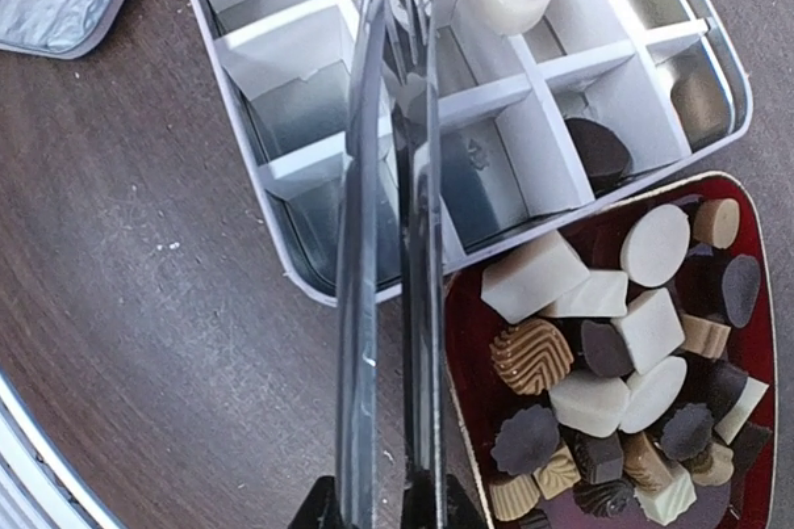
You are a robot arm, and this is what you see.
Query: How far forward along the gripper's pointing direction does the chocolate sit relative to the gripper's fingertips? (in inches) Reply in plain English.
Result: The approach-axis offset between the TCP and the chocolate is 2.7 inches.
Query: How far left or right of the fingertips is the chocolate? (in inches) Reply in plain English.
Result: The arm's lateral step to align the jaws with the chocolate is 3.6 inches to the right.
